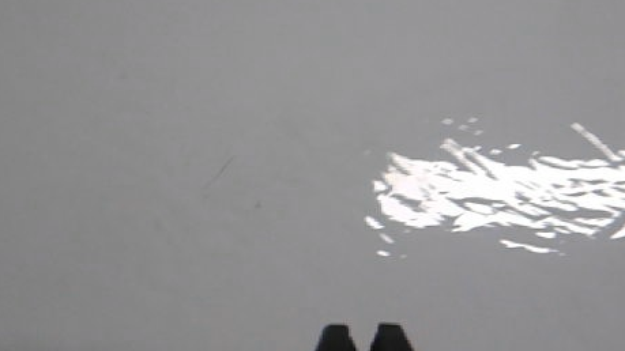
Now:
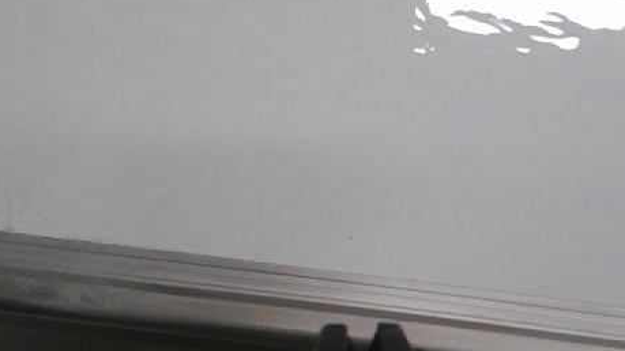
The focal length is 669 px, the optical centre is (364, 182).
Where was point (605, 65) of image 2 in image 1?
[505, 340]
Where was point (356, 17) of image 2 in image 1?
[288, 314]
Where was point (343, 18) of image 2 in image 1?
[277, 317]
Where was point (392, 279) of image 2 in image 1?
out of view
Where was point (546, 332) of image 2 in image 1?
out of view
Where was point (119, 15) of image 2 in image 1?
[77, 334]
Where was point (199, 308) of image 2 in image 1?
out of view
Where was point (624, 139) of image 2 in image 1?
out of view
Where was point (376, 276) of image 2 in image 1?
out of view
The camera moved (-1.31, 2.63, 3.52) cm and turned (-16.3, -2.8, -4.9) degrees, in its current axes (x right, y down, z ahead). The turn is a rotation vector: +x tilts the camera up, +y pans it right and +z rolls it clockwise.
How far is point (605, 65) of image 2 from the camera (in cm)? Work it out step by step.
Same point in image 1: (505, 340)
Lens distortion: small
Without the rotation = (505, 340) rotated by (16.3, 2.8, 4.9) degrees = (529, 160)
Disparity in y = 160 - 65 = 95 px
Pixels from centre = 160 - 182 = -22 px
Depth = (focal length · move down - pixels from centre · move ahead) / disparity = (669 · 2.63 - (-22) · 3.52) / 95 = (1759.47 - (-77.44)) / 95 = 1836.91 / 95 = 19.3 cm
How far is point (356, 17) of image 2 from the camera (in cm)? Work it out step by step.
Same point in image 1: (288, 314)
Lens distortion: small
Without the rotation = (288, 314) rotated by (16.3, 2.8, 4.9) degrees = (319, 116)
Disparity in y = 116 - 17 = 99 px
Pixels from centre = 116 - 182 = -66 px
Depth = (focal length · move down - pixels from centre · move ahead) / disparity = (669 · 2.63 - (-66) · 3.52) / 99 = (1759.47 - (-232.32)) / 99 = 1991.79 / 99 = 20.1 cm
